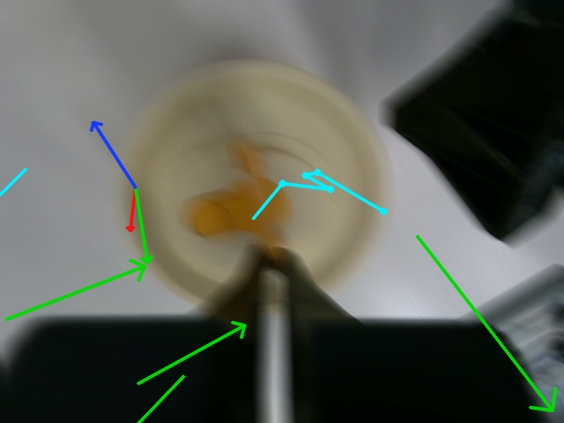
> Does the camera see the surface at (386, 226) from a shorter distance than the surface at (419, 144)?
No
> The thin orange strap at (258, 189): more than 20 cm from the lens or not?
No
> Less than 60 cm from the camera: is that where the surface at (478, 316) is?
Yes
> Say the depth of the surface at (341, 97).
13.5 cm
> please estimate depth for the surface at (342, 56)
19.2 cm
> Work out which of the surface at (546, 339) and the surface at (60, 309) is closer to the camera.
The surface at (60, 309)
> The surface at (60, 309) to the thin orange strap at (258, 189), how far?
18.1 cm
